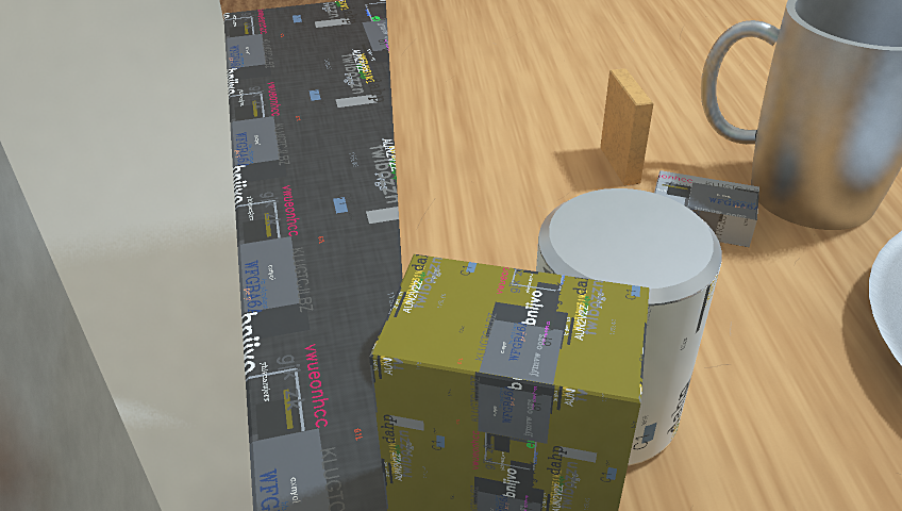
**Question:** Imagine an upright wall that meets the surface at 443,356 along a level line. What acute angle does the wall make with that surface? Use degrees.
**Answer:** 90°

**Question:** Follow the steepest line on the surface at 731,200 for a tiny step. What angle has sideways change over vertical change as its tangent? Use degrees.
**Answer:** 90°

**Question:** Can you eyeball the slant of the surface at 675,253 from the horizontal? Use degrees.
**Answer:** 0°

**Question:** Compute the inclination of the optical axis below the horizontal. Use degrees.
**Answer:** 40°

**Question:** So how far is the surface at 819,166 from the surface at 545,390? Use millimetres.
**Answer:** 307 mm

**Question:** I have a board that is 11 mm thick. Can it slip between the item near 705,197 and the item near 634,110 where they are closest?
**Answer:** Yes

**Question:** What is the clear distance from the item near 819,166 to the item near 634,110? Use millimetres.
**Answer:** 41 mm

